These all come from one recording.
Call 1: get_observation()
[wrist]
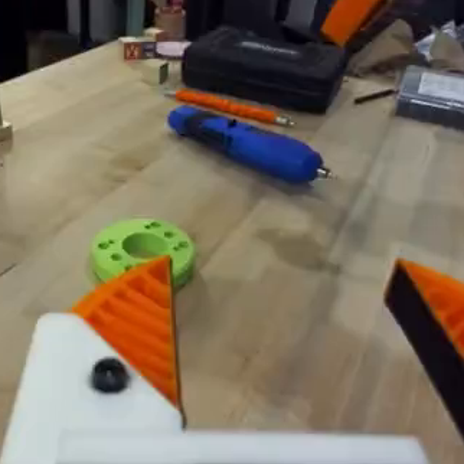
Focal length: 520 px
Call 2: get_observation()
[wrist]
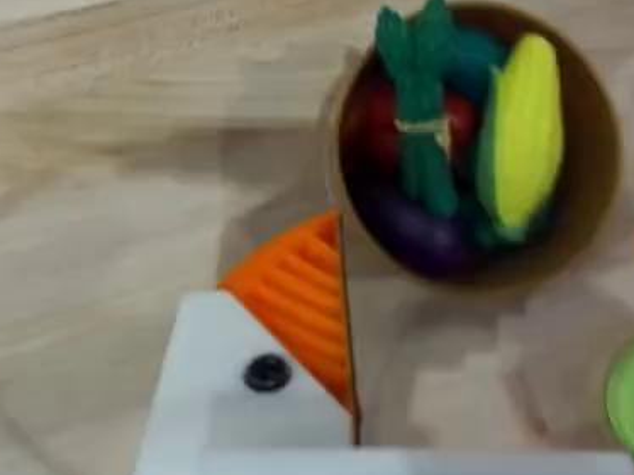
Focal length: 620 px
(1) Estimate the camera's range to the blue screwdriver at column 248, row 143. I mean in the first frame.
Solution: It's 0.596 meters away.
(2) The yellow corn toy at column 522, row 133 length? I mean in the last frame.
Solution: 0.104 meters.
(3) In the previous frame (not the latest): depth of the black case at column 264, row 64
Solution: About 0.769 meters.
